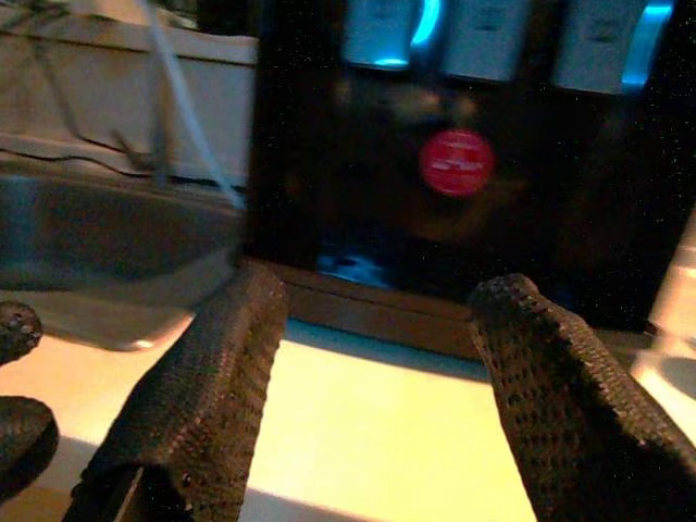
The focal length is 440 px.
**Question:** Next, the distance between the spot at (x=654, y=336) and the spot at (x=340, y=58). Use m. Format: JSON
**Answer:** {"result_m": 0.275}

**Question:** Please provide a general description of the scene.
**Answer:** Dark, textured gripper fingers extend over a pale, brightly lit surface towards a glossy black object with light-coloured panels and blue lights. A metal basin resembling a sink is on the left, with cables or tubes behind it. The image is somewhat blurry and grainy.

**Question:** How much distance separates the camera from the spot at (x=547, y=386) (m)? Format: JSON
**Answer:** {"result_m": 0.070}

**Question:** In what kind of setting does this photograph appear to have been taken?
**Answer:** A countertop beside a sink

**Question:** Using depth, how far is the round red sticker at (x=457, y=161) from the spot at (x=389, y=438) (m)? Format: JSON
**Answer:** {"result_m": 0.186}

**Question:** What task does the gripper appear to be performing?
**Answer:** The gripper appears to be facing a dark appliance with its fingers apart and nothing held between them, but the exact task is unclear.

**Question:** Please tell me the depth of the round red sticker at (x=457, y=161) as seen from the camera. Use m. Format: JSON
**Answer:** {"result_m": 0.304}

